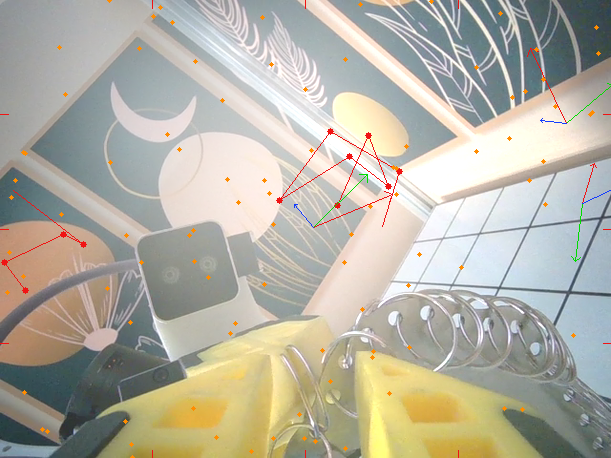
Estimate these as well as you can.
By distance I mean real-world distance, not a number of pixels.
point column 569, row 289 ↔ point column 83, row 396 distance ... 18.0 inches
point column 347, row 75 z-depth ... 26.5 inches
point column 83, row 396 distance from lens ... 8.2 inches
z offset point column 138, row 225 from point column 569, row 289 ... 12.9 inches
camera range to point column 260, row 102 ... 32.3 inches
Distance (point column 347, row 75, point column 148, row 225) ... 18.5 inches
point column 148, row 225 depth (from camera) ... 29.0 inches
